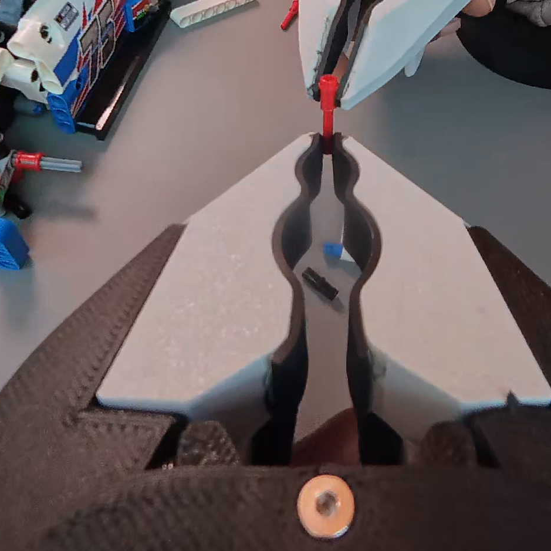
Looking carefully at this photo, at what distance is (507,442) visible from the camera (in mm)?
62

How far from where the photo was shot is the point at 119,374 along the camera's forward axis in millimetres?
75

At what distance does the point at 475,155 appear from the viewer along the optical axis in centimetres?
23.5

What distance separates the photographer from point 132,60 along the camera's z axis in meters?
0.223

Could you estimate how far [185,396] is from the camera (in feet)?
0.233

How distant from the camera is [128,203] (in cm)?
20.1

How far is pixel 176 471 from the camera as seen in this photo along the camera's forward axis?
0.060 meters
